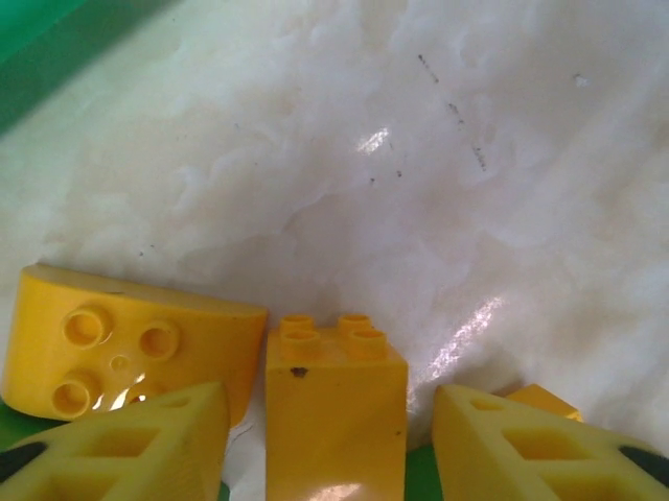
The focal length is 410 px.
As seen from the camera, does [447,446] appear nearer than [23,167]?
Yes

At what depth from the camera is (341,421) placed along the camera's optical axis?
0.084 meters

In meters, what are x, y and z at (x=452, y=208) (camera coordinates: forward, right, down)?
(0.123, 0.037, -0.014)

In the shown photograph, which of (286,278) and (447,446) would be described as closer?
(447,446)

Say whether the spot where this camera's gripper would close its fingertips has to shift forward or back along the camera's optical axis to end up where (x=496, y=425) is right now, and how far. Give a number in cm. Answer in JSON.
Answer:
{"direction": "back", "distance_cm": 2.3}

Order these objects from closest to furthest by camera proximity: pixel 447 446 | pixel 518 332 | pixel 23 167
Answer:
pixel 447 446 < pixel 23 167 < pixel 518 332

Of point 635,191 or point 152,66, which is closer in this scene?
point 152,66

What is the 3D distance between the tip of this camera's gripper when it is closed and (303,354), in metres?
0.016

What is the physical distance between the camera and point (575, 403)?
5.25 inches

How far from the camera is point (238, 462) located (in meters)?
0.121

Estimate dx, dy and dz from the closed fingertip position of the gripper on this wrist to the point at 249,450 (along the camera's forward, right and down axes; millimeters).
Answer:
(27, -24, 24)

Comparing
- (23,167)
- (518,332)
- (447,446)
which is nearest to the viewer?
(447,446)

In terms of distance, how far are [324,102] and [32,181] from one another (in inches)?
3.18

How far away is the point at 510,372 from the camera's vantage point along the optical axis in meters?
0.129

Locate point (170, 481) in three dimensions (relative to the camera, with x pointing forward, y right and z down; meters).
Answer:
(0.062, -0.024, 0.035)

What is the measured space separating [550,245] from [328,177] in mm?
73

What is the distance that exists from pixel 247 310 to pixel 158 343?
24mm

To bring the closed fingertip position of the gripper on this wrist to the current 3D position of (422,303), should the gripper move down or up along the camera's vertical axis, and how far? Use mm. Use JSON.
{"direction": "up", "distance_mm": 19}

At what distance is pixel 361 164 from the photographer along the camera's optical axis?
0.387 ft

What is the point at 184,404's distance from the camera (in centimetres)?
8.1

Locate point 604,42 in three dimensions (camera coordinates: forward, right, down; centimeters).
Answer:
(12.4, 8.5, -6.5)

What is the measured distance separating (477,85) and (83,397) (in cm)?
13.3

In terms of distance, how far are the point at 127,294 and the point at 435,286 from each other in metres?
0.085

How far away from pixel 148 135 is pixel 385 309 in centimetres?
8.2

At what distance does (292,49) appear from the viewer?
4.45 inches

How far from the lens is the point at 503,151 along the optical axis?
12.3 cm

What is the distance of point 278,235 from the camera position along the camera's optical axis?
0.117m
